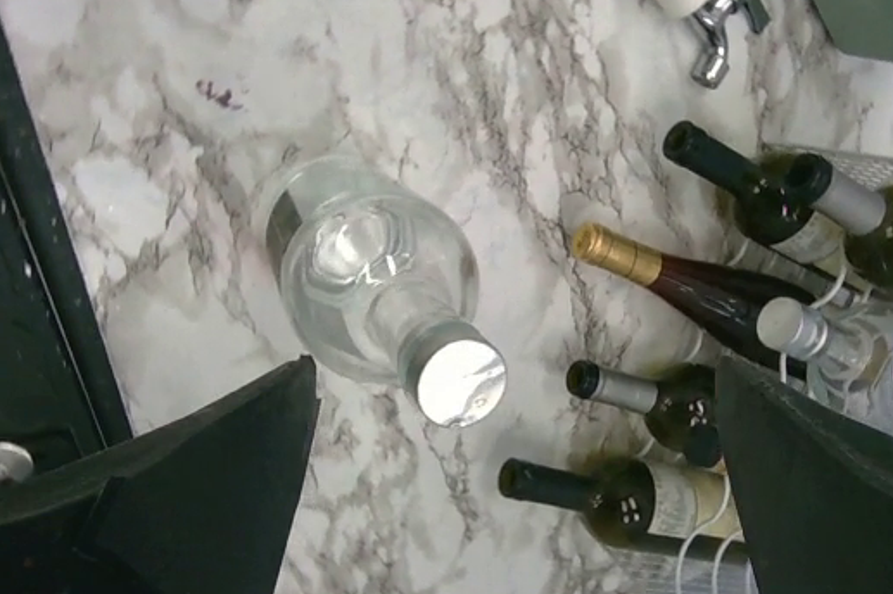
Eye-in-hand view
> If grasping right here misses the wine bottle near 717,297, should the retry be further to the right or left in the camera view?
right
> If you stood in front of the camera facing into its lens, which hand would be on the side of the white label near 817,239: right or left?
left
> From the camera's point of view, which way should the gripper move to reach the wine bottle near 717,297, left or right?
right
